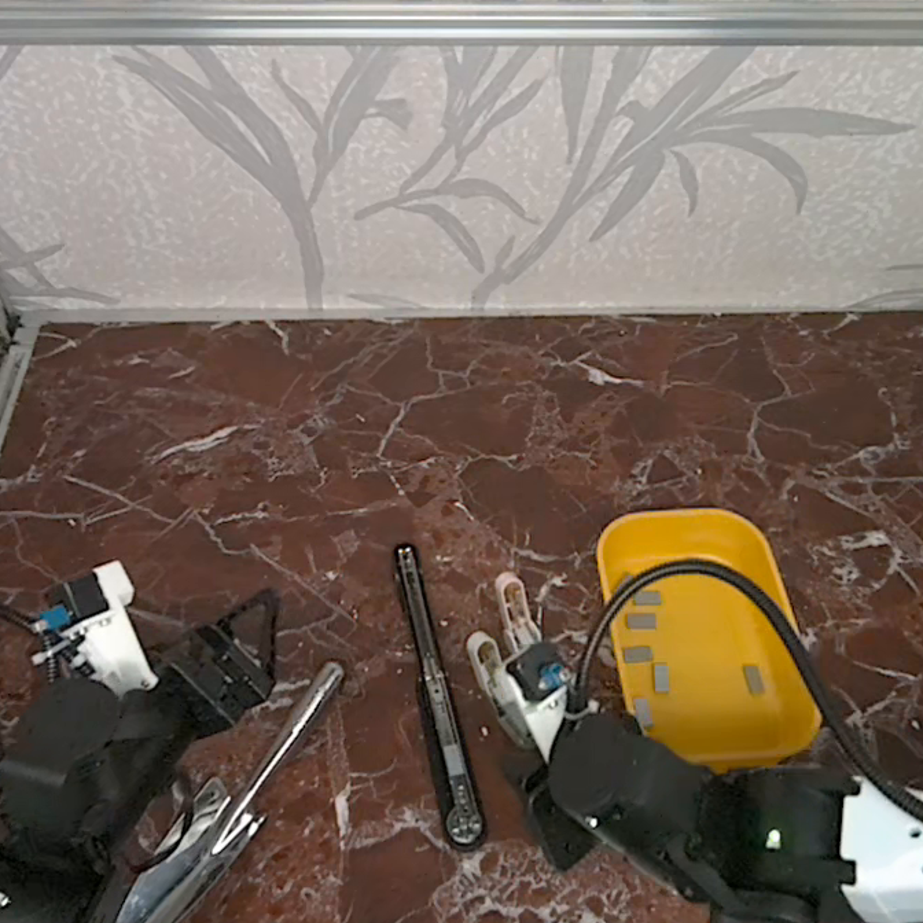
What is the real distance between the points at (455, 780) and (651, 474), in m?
0.405
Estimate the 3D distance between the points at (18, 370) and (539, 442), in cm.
62.4
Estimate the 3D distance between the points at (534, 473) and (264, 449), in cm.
29.7
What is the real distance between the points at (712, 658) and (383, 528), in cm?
34.7
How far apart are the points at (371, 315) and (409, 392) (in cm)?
14.8
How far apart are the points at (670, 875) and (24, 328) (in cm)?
100.4
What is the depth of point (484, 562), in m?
1.025
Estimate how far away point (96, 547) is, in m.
1.039
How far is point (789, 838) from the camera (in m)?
0.556
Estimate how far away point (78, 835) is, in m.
0.579
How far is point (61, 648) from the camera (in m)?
0.668
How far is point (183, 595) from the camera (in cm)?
99.0
